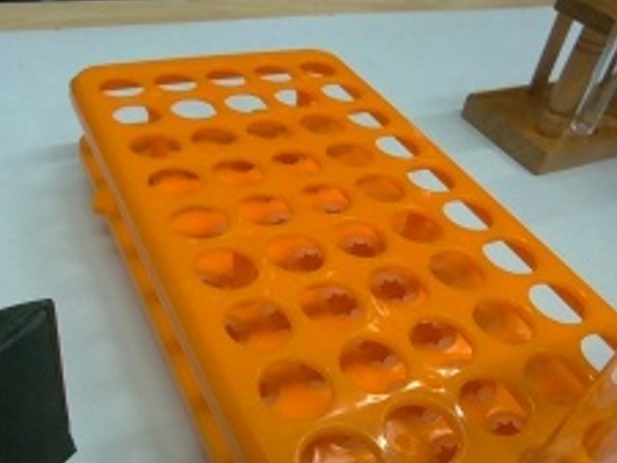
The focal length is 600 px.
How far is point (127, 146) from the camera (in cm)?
20.9
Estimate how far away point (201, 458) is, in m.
0.183
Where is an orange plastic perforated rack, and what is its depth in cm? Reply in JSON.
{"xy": [385, 335], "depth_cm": 16.3}
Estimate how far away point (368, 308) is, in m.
0.169
